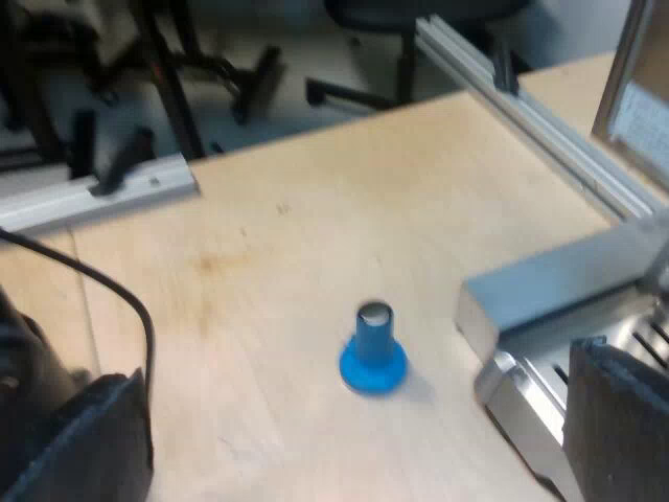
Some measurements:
**Question:** So how far is pixel (537, 31) from pixel (635, 342)?
A) 1.647 meters
B) 0.883 meters
**Answer:** A) 1.647 meters

**Question:** How far are the blue tamper at (372, 350) and pixel (537, 223) from each other?
A) 0.112 meters
B) 0.233 meters
C) 0.054 meters
D) 0.026 meters
**Answer:** B) 0.233 meters

**Question:** between pixel (484, 127) and pixel (635, 342) which is further from camera
A) pixel (484, 127)
B) pixel (635, 342)
**Answer:** A) pixel (484, 127)

